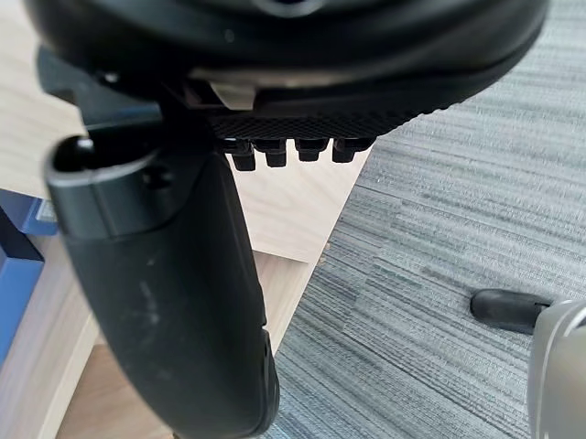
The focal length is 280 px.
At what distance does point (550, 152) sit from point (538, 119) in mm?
70

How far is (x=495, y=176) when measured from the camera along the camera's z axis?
21.20 inches

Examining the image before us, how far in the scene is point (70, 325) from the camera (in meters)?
0.272

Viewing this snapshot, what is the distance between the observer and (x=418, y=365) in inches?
20.82

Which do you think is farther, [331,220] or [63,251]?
[331,220]

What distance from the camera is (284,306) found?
0.637 meters

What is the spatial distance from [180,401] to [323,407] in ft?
2.076

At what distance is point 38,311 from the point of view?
30.4cm

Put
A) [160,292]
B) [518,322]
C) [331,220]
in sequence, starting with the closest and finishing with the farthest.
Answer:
[160,292] → [518,322] → [331,220]

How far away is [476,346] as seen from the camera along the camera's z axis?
0.496 m

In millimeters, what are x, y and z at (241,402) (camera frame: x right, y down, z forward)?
(-16, 51, 77)

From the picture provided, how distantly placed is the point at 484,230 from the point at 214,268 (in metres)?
0.600

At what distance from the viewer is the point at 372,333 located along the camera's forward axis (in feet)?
1.897

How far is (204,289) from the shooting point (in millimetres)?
59

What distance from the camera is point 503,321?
474 millimetres

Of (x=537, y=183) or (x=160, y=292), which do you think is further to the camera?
(x=537, y=183)

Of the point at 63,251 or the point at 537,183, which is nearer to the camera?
the point at 63,251

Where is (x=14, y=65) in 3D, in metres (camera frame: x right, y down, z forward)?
(-0.165, -0.091, 0.156)

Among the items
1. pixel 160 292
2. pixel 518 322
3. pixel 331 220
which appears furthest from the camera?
pixel 331 220

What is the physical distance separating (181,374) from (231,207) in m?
0.041

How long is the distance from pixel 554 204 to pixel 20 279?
797 millimetres

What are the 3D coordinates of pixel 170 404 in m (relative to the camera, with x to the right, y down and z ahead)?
(-0.032, 0.046, 0.069)

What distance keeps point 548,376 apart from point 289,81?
285 mm
